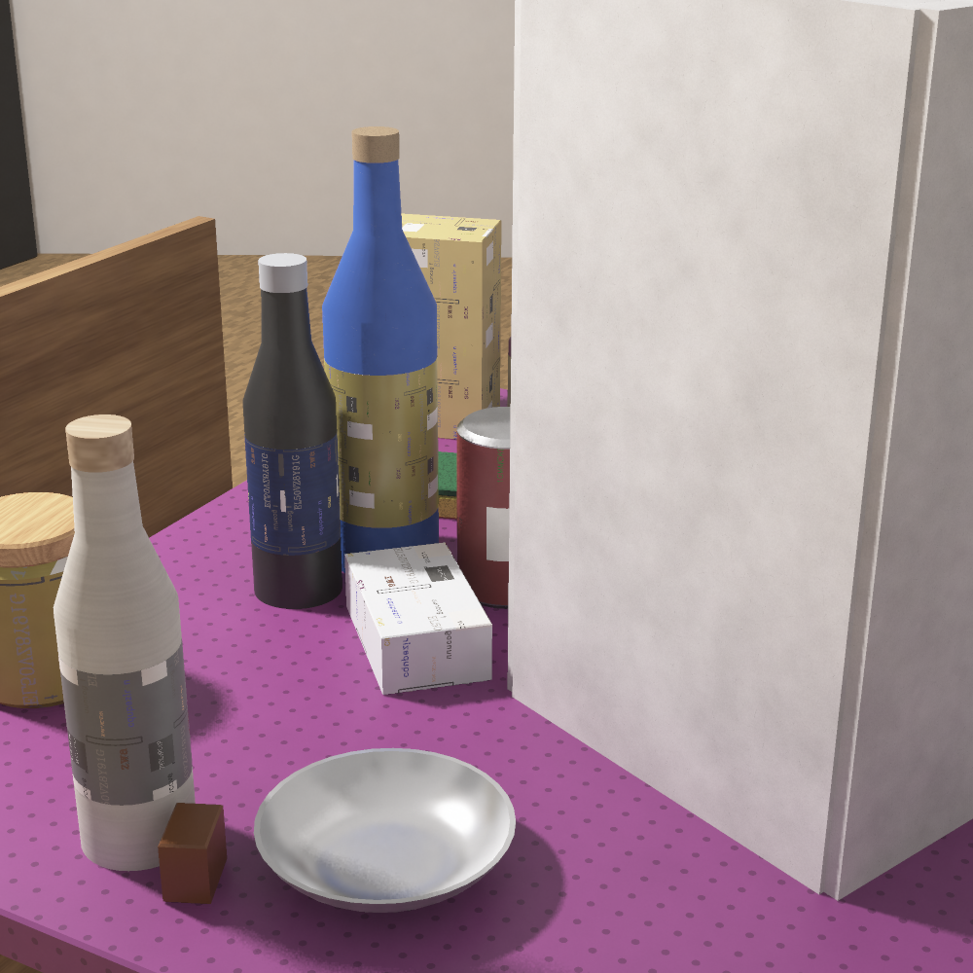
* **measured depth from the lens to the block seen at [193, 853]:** 785 millimeters
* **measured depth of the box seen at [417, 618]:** 983 millimeters
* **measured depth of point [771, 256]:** 724 millimeters
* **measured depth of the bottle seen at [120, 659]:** 772 millimeters
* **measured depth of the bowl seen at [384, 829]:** 848 millimeters
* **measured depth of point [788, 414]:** 740 millimeters
